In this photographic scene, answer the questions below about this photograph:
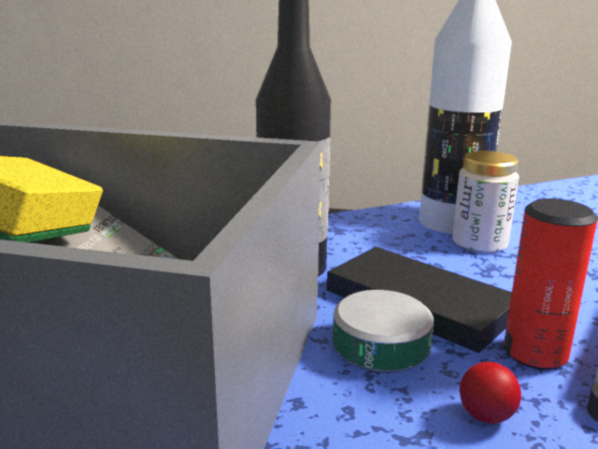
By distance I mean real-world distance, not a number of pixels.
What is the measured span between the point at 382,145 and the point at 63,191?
265.8 centimetres

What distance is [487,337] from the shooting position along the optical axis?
523 mm

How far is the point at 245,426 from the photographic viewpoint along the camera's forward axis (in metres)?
0.36

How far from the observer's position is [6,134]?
56.3 centimetres

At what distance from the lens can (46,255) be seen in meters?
0.30

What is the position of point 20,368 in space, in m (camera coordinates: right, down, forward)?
(-0.150, 0.077, 0.325)

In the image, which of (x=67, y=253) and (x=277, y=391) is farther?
(x=277, y=391)

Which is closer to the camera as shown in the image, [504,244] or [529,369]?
[529,369]

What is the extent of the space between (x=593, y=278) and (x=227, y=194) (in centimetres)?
41.0

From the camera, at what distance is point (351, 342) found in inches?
19.33

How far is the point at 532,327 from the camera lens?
48.5cm

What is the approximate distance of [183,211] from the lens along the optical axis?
55.0cm

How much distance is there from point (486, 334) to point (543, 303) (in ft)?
0.21

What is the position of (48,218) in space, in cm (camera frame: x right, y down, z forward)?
(-17.3, -0.4, 41.6)

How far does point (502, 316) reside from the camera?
539 mm

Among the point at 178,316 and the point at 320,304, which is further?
the point at 320,304

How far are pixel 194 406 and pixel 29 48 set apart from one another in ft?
10.83
